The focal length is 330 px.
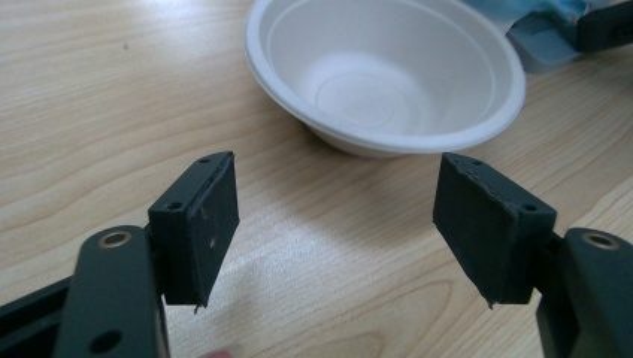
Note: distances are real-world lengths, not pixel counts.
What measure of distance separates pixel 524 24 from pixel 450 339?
22.1cm

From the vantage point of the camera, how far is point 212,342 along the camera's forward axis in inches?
4.64

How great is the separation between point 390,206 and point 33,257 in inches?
5.95

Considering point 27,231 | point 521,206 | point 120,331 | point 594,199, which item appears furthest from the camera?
point 594,199

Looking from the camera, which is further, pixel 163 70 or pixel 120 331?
pixel 163 70

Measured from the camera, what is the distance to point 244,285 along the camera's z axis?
0.130 meters

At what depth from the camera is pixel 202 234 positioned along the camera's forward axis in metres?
0.076

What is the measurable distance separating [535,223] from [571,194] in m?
0.141

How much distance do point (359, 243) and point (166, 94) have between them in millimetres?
132

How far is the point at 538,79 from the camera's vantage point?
9.00 inches

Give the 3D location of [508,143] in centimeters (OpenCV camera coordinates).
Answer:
(11.3, -2.1, 19.0)

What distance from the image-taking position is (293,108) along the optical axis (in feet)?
0.398

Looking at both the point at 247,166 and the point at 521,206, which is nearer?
the point at 521,206

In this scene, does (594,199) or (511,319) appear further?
(594,199)

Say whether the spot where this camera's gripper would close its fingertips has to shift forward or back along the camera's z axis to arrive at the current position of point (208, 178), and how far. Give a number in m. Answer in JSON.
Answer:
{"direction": "back", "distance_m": 0.025}

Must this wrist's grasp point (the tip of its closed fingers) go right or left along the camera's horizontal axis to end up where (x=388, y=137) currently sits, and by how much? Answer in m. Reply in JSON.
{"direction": "right", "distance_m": 0.022}

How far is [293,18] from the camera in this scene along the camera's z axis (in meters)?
0.176

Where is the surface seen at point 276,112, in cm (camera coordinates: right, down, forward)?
(-2.2, -3.7, 18.2)

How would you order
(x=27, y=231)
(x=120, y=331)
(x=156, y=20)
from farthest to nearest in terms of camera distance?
(x=156, y=20) → (x=27, y=231) → (x=120, y=331)

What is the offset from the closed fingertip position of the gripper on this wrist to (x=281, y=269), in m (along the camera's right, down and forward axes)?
(-0.019, 0.042, 0.028)

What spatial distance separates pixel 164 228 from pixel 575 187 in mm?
207

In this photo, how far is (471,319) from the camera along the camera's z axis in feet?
0.437

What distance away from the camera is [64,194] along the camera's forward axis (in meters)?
0.141

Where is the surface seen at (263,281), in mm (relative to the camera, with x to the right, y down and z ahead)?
(-22, 42, 132)

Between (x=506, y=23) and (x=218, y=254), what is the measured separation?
9.44 inches

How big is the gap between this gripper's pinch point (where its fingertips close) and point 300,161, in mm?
60

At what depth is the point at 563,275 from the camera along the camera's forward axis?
62 millimetres
